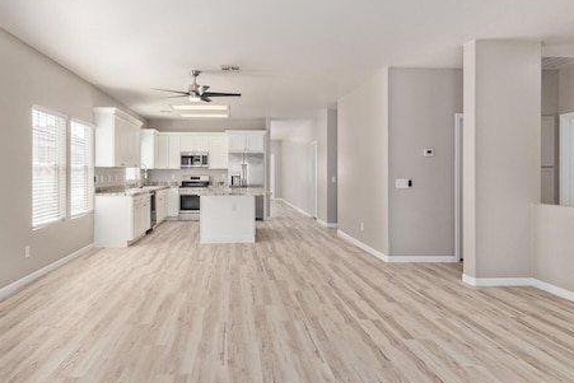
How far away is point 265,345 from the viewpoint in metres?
2.87

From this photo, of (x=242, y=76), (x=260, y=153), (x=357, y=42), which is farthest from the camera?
(x=260, y=153)

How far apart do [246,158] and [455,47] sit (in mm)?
6137

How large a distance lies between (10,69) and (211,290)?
3237mm

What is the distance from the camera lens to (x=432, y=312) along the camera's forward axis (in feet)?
12.1

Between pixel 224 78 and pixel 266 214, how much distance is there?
517 cm

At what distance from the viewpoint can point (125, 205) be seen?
629 cm

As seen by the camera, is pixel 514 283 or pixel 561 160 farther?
pixel 561 160

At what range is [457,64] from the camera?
540cm

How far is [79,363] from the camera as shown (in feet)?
8.18

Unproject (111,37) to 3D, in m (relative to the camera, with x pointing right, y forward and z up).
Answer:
(-1.91, 3.88, 1.68)

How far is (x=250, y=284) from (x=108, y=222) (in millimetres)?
3235

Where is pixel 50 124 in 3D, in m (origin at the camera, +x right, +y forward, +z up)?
(-3.16, 4.73, 0.90)

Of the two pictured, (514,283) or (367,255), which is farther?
(367,255)

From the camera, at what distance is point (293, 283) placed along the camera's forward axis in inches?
178

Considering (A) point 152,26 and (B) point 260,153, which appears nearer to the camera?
(A) point 152,26

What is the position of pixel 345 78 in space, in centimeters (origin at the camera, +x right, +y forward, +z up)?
(90, 601, 180)

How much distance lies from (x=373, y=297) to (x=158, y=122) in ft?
26.4

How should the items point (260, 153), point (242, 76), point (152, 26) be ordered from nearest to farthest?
point (152, 26), point (242, 76), point (260, 153)

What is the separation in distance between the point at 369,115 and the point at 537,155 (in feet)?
7.67

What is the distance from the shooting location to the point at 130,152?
7.58 metres

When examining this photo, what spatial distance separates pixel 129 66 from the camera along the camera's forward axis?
5.03 metres

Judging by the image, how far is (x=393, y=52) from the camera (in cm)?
479
